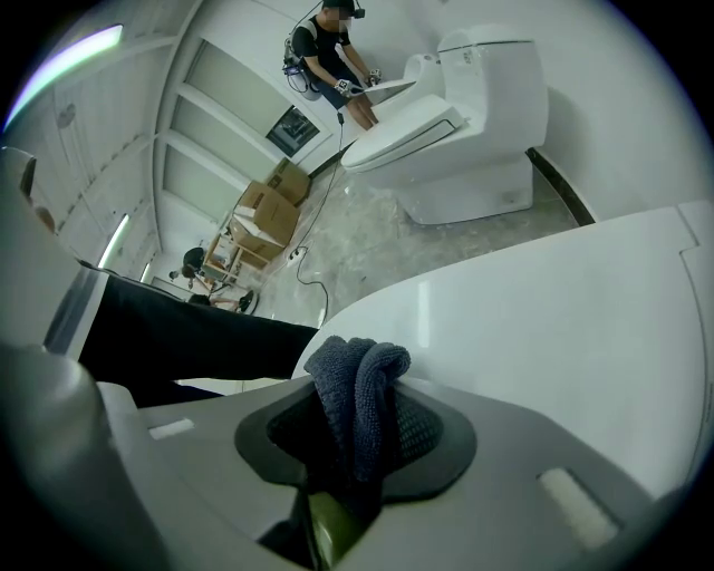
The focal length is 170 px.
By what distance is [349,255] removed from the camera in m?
1.066

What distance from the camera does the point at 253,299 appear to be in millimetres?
1705

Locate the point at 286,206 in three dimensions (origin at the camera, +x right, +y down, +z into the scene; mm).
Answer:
(-834, -990, 1777)

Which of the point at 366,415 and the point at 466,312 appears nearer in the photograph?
the point at 366,415

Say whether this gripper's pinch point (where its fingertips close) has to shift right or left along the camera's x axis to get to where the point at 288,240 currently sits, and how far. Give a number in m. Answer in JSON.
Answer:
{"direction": "left", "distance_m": 0.744}

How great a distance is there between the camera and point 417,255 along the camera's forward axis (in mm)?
764

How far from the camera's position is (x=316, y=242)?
139.5 centimetres

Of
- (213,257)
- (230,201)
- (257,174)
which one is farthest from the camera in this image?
(230,201)

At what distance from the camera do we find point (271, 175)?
1769 millimetres

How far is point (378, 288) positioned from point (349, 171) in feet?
1.777

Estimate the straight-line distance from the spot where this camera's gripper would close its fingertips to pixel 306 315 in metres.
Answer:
1.069

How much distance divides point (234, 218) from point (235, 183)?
1.856 m

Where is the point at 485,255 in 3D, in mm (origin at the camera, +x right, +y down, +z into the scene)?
(122, -33, 135)

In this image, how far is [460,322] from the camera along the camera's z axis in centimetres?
13.3

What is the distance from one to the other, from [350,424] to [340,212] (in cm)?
148.1

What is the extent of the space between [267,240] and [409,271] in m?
1.522

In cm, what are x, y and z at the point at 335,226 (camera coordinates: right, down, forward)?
(-17.7, -51.9, 131.1)

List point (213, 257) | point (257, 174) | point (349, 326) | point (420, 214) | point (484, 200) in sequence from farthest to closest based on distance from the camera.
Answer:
point (257, 174) > point (213, 257) > point (420, 214) > point (484, 200) > point (349, 326)

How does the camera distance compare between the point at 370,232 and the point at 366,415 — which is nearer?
the point at 366,415

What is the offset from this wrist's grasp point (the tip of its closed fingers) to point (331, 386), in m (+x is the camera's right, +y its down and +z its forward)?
(-0.006, -0.003, -0.026)

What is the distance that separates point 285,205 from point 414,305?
210.1 cm

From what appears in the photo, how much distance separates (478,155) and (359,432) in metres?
0.676

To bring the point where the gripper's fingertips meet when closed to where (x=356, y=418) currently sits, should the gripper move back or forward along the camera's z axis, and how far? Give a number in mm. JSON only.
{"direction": "back", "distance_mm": 29}

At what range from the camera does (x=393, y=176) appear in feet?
1.717

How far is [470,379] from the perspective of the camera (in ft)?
0.363

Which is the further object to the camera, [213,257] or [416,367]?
[213,257]

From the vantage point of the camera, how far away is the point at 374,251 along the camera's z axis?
3.119 feet
